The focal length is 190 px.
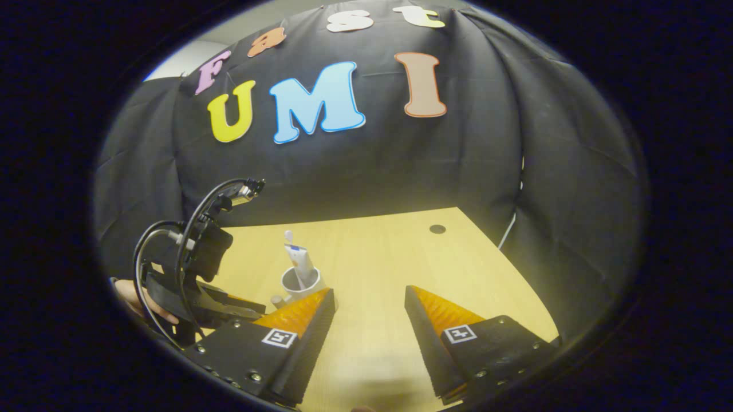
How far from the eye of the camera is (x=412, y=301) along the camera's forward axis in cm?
12.2

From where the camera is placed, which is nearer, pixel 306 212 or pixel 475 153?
pixel 475 153

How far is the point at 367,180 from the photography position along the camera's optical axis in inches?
24.82

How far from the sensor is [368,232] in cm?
59.3

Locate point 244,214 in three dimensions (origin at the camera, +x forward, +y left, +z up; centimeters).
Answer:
(70.8, 56.0, -1.6)

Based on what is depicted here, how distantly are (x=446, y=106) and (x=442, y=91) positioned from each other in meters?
0.062

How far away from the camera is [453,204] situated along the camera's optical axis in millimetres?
665

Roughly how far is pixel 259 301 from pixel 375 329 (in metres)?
0.283

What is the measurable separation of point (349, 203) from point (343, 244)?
0.635 ft

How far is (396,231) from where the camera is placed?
581mm

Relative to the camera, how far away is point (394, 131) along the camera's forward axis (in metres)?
0.542

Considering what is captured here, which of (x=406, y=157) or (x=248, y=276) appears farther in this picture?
(x=406, y=157)

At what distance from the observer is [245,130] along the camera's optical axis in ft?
1.776

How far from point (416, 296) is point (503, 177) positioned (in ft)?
1.996

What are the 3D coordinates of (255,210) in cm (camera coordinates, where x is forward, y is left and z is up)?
(69.9, 48.8, 0.5)

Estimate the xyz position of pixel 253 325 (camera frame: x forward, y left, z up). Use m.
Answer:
(0.066, 0.062, -0.070)

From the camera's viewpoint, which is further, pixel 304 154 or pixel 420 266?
pixel 304 154

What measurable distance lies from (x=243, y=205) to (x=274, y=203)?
0.568ft

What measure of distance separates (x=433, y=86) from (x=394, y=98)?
15.0 cm

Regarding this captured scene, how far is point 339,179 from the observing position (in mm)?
633

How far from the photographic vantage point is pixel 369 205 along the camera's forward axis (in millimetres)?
677
